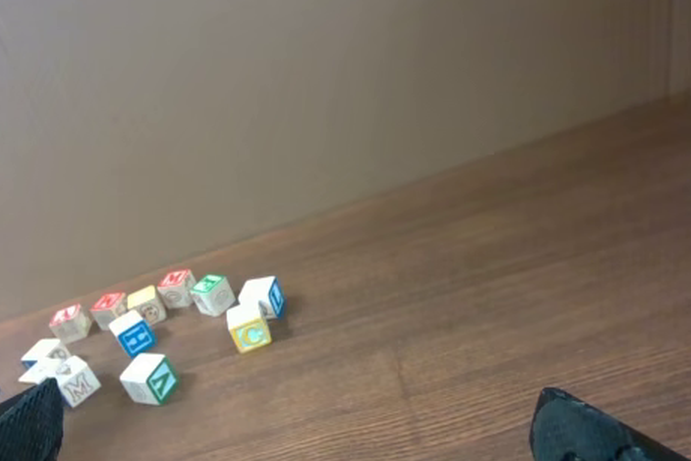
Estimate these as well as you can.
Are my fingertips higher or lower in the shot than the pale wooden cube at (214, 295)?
lower
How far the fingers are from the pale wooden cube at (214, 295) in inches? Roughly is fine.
16
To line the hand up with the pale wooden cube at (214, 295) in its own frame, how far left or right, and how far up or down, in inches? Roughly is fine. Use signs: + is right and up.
-3, -8
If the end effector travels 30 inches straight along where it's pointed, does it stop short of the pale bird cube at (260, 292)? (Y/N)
N
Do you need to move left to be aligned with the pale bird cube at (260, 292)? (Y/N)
Y
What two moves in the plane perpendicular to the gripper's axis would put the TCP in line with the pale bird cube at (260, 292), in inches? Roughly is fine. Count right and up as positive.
-1, -7
